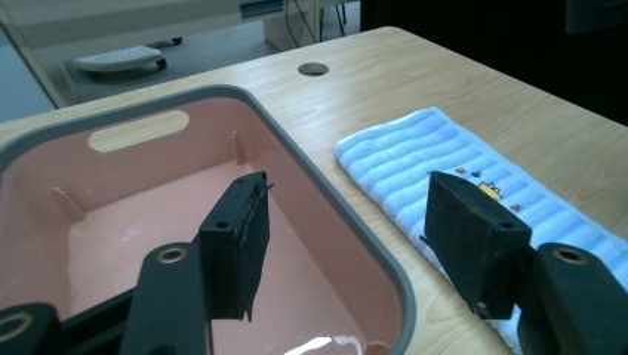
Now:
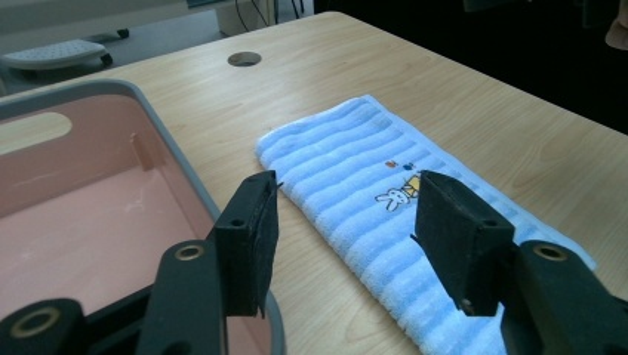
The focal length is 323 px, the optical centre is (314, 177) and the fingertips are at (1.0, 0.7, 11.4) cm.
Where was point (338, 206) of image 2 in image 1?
[416, 204]
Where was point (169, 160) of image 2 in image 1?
[275, 155]
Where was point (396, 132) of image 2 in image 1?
[462, 142]
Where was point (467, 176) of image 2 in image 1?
[534, 186]
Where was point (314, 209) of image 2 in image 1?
[395, 206]
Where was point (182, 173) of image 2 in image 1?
[299, 165]
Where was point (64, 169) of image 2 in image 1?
[176, 159]
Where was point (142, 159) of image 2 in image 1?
[238, 154]
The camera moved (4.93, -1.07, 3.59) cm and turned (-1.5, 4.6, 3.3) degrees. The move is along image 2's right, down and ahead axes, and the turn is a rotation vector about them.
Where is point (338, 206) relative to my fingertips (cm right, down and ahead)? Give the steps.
Same point in image 1: (416, 204)
Lens distortion: small
Corrected for the turn = (416, 204) rotated by (1.5, -4.6, -3.3) degrees = (389, 190)
Disparity in x = 389 − 338 = 51 px
Pixels from centre = 389 − 314 = 75 px
Depth = (focal length × move right − pixels from centre × move ahead) ÷ disparity = (323 × 4.93 − 75 × 3.59) ÷ 51 = (1592.39 − 269.25) ÷ 51 = 1323.14 ÷ 51 = 25.9 cm
Right of the camera = (x − centre x) × depth ÷ focal length = (338 − 314) × 25.9 ÷ 323 = 1.9 cm
Down from the camera = (y − centre y) × depth ÷ focal length = (206 − 177) × 25.9 ÷ 323 = 2.3 cm
From the fingertips = (right, down, depth) − fingertips = (1.9, 2.3, 25.9) − (1.0, 0.7, 11.4) = (0.9, 1.6, 14.5) cm
Is that point where the fingertips would close? no
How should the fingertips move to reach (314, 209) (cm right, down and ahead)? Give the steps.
Same point in image 1: (395, 206)
Lens distortion: small
Corrected for the turn = (395, 206) rotated by (1.5, -4.6, -3.3) degrees = (369, 193)
Disparity in x = 369 − 314 = 55 px
Pixels from centre = 369 − 314 = 55 px
Depth = (focal length × move right − pixels from centre × move ahead) ÷ disparity = (323 × 4.93 − 55 × 3.59) ÷ 55 = (1592.39 − 197.45) ÷ 55 = 1394.94 ÷ 55 = 25.4 cm
Right of the camera = (x − centre x) × depth ÷ focal length = (314 − 314) × 25.4 ÷ 323 = 0.0 cm
Down from the camera = (y − centre y) × depth ÷ focal length = (209 − 177) × 25.4 ÷ 323 = 2.5 cm
From the fingertips = (right, down, depth) − fingertips = (0.0, 2.5, 25.4) − (1.0, 0.7, 11.4) = (-1.0, 1.8, 14.0) cm
Is that point where the fingertips would close? no
